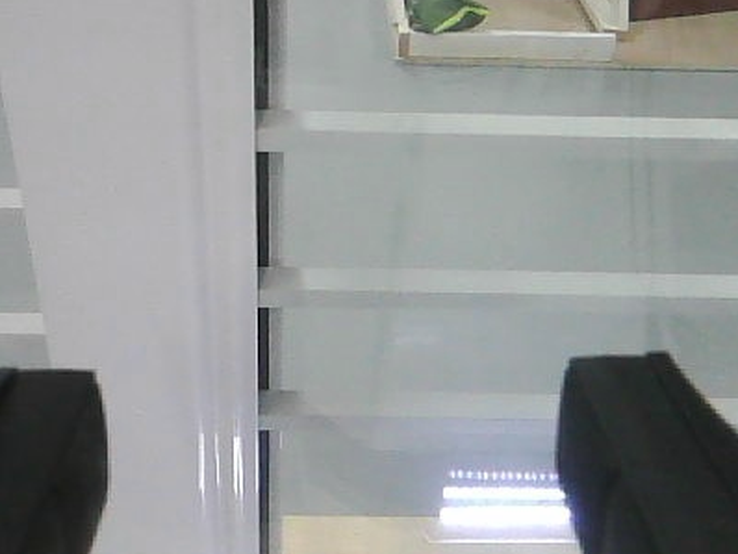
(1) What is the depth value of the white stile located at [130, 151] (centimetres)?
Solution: 30.2
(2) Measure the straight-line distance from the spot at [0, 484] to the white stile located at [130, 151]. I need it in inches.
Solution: 8.8
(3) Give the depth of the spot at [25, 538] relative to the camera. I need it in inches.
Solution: 3.3
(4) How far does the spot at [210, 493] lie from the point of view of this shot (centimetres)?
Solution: 39.8
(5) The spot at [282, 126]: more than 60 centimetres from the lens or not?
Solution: No.
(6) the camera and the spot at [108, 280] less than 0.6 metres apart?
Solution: Yes.
